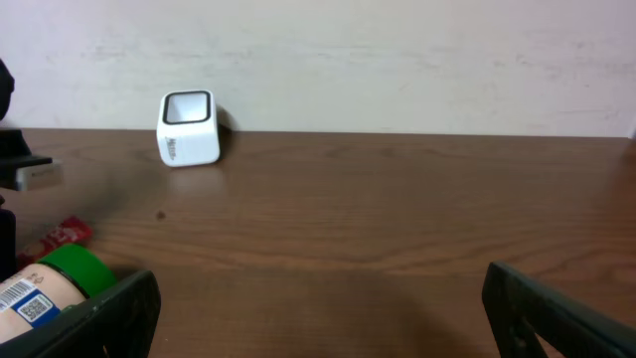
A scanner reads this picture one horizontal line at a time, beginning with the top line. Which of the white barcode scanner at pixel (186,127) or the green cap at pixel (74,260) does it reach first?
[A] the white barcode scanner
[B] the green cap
A

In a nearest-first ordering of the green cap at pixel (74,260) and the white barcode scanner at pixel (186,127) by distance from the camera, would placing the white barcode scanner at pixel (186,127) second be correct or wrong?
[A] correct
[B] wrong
A

